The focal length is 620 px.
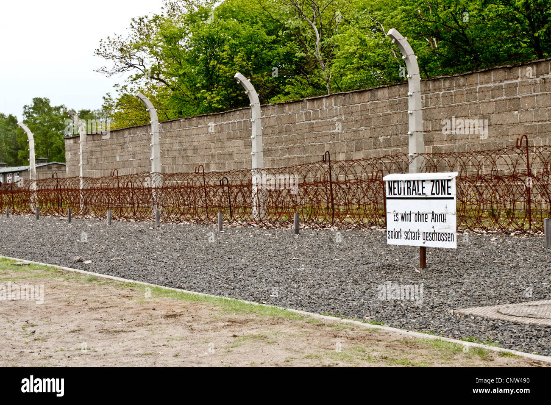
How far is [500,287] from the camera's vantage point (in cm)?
809

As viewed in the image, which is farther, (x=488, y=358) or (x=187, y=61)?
(x=187, y=61)

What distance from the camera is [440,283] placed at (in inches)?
336

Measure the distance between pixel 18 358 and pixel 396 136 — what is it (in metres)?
12.5

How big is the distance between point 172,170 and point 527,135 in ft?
46.3

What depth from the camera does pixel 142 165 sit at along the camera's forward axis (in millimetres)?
25891

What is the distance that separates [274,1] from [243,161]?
2090 cm

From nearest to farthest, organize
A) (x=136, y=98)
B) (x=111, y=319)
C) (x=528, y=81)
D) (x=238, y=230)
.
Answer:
1. (x=111, y=319)
2. (x=528, y=81)
3. (x=238, y=230)
4. (x=136, y=98)

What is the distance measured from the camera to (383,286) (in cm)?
851

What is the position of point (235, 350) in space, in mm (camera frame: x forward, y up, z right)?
(5492, -1310, -353)

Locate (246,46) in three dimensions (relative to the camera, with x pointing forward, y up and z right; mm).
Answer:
(38656, 9693, -1776)

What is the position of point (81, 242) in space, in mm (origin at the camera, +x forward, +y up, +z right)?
(15609, -1004, -4870)

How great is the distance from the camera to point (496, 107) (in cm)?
1423

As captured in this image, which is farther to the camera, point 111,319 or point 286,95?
point 286,95

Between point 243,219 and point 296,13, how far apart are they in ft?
72.1

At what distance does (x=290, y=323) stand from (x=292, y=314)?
47 centimetres

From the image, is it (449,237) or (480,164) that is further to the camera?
(480,164)

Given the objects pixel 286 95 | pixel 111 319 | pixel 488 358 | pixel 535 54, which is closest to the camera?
pixel 488 358

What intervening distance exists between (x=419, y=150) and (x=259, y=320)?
8627 millimetres

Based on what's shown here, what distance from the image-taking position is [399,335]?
6.02 meters

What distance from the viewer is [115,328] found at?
6578 mm

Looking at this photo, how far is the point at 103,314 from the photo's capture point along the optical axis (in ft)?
24.1

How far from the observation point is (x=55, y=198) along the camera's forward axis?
90.6ft
